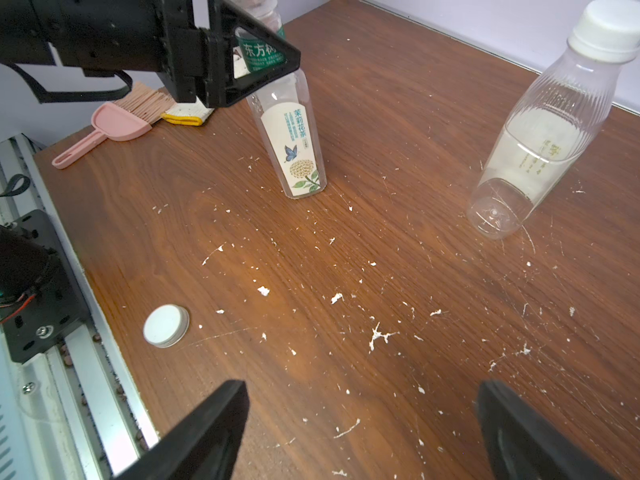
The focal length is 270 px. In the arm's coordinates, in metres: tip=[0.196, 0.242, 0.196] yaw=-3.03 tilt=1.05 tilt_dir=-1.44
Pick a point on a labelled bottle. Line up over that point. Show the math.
Labelled bottle: pixel (557, 117)
Spot straight below the gripper: (358, 419)
Error right in the image ≈ 0.152 m
Error up in the image ≈ 0.174 m
Image right, in the arm's axes = (cos(yaw), sin(yaw)) = (cos(-3.03), sin(-3.03)) = (-0.994, -0.111)
Image up, in the arm's axes = (-sin(yaw), cos(yaw)) = (0.111, -0.994)
Move = error right × image right + error up × image up = 0.152 × (-0.994, -0.111) + 0.174 × (0.111, -0.994) = (-0.132, -0.190) m
Target = tip + move = (0.196, 0.242) + (-0.132, -0.190) = (0.064, 0.052) m
Length of the move = √((-0.132)² + (-0.190)²) = 0.231 m
Lined up already (within 0.02 m)? 0.231 ≥ 0.02, so no
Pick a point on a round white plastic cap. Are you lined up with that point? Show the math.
Round white plastic cap: pixel (165, 329)
Spot straight below the gripper: (358, 419)
Error right in the image ≈ -0.204 m
Error up in the image ≈ 0.075 m
Image right, in the arm's axes = (cos(yaw), sin(yaw)) = (cos(-3.03), sin(-3.03)) = (-0.994, -0.111)
Image up, in the arm's axes = (-sin(yaw), cos(yaw)) = (0.111, -0.994)
Move = error right × image right + error up × image up = -0.204 × (-0.994, -0.111) + 0.075 × (0.111, -0.994) = (0.211, -0.052) m
Target = tip + move = (0.196, 0.242) + (0.211, -0.052) = (0.407, 0.190) m
Length of the move = √(0.211² + (-0.052)²) = 0.217 m
Lined up (within 0.02 m)? 0.217 ≥ 0.02, so no
